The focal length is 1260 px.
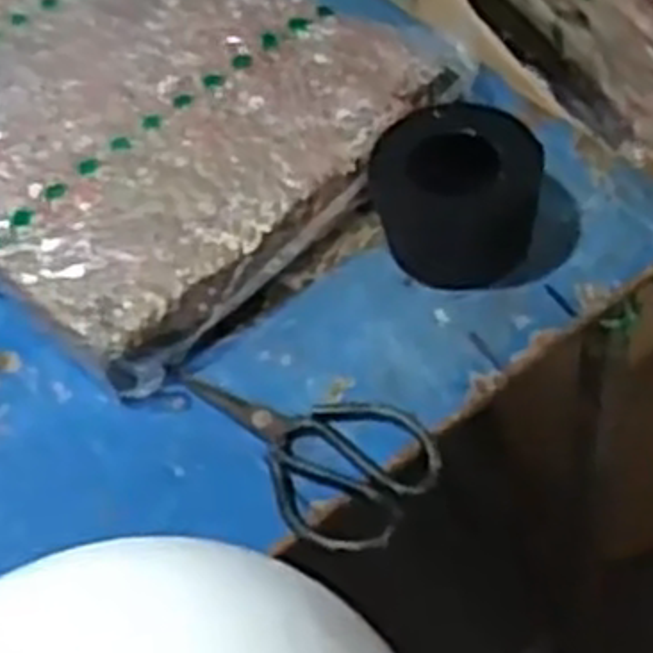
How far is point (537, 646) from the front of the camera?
145.7cm

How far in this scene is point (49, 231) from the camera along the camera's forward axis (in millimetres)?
886

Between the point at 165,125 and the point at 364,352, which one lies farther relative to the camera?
the point at 165,125

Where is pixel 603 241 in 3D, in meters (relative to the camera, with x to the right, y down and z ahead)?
(0.198, -0.060, 0.887)

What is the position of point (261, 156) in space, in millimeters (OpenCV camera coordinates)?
(-47, -124, 906)

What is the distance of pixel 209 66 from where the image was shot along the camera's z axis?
98.6cm

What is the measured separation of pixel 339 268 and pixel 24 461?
250 mm

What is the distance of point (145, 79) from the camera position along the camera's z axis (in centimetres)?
98.9

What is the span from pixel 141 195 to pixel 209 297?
0.10 meters

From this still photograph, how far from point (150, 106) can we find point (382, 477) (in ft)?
1.19

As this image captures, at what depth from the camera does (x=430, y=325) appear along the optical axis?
0.85 metres

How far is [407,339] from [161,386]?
16.5cm

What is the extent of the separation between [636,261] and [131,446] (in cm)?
36.5

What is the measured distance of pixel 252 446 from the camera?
80.6 centimetres

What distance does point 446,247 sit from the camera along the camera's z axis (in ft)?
2.77

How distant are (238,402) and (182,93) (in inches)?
10.63

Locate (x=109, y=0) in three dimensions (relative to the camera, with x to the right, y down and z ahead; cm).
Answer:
(-18.7, -28.0, 106.9)

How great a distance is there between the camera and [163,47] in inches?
39.87

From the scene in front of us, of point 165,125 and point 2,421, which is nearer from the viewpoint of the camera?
point 2,421

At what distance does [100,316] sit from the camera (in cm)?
82.6
